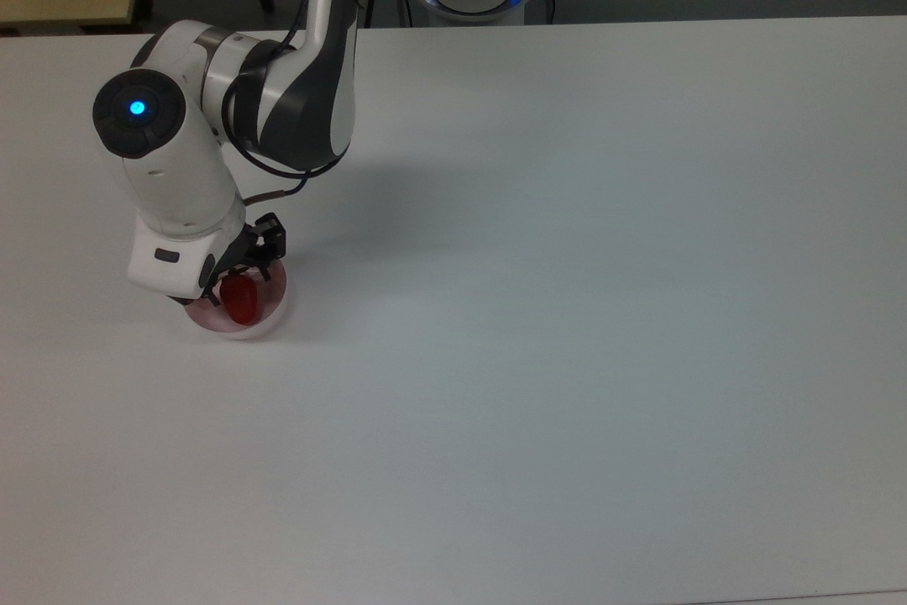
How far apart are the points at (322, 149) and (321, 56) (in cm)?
7.8
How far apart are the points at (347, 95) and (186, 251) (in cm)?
20.4
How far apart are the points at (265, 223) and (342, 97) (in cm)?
23.1
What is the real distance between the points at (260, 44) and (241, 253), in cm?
21.9
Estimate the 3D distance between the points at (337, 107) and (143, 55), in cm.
16.6
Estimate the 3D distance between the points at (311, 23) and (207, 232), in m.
0.207
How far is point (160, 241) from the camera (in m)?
0.677
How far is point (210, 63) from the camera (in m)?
0.628
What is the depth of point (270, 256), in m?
0.864
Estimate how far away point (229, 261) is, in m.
0.758
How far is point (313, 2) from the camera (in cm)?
63.6
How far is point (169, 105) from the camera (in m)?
0.568
